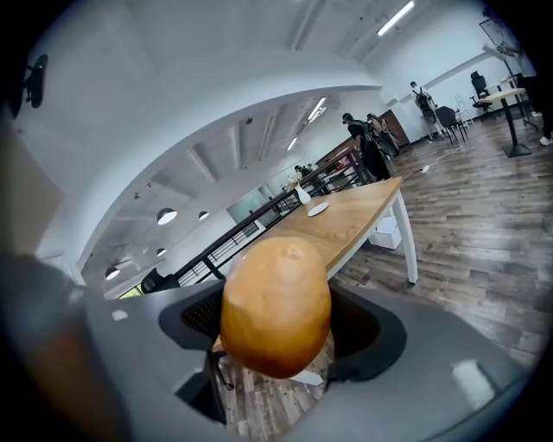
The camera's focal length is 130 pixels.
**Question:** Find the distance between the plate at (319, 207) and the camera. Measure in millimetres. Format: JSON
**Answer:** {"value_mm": 877}

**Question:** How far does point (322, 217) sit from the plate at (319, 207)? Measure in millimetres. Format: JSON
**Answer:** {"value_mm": 193}

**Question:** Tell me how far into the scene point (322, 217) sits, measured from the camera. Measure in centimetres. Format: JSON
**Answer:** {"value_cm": 70.3}

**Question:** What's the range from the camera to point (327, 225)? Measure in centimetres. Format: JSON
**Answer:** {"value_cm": 58.8}

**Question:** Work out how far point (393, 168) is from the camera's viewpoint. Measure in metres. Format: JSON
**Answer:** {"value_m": 2.570}

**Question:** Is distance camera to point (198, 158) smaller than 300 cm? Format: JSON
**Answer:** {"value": false}

